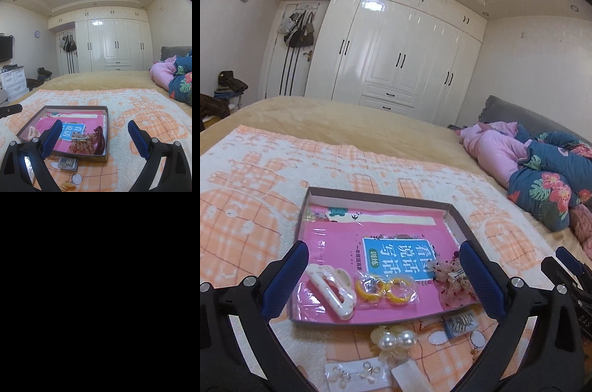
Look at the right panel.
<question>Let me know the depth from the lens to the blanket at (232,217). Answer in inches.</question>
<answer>8.3 inches</answer>
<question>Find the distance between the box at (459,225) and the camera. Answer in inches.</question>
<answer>14.7 inches</answer>
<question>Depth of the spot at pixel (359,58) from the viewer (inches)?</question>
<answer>76.7 inches</answer>
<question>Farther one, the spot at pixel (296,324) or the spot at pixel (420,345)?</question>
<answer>The spot at pixel (420,345)</answer>
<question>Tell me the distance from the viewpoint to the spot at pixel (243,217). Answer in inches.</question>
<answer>8.7 inches</answer>
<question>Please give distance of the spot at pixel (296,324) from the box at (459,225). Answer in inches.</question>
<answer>13.4 inches</answer>
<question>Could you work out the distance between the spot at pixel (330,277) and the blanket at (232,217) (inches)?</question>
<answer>7.7 inches</answer>
